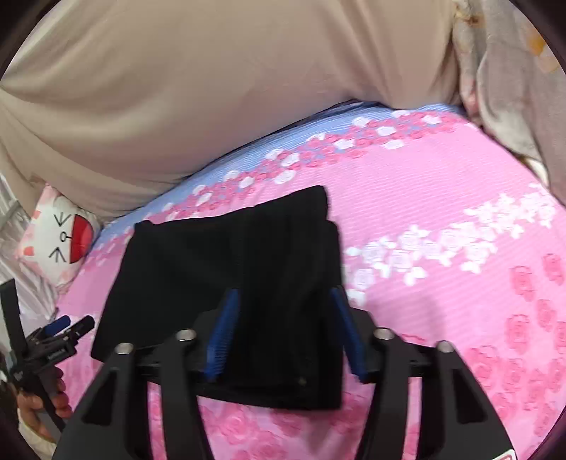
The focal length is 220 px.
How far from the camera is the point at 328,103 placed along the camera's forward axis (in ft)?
1.333

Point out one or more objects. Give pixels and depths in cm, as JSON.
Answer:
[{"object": "pink floral bedsheet", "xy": [442, 219], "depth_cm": 18.9}]

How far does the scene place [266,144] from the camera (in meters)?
0.454

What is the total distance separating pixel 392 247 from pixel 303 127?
0.361m

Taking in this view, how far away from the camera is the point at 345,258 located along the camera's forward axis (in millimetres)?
209

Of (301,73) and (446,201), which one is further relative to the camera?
(301,73)

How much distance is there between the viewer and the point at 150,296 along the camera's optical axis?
238 millimetres

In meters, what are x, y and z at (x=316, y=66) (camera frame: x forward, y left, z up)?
(0.317, -0.056, 0.326)

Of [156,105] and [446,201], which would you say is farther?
[156,105]

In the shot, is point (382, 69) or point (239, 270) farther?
point (382, 69)

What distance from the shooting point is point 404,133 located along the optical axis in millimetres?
318

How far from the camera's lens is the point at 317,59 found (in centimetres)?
30.4

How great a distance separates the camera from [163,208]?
47.8 cm

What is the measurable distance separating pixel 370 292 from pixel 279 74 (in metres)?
0.386

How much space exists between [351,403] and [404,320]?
7.6 centimetres

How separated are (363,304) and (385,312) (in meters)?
0.021

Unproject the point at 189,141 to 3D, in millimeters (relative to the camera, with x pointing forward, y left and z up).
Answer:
(401, 208, 208)

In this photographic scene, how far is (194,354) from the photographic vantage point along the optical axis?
0.223ft
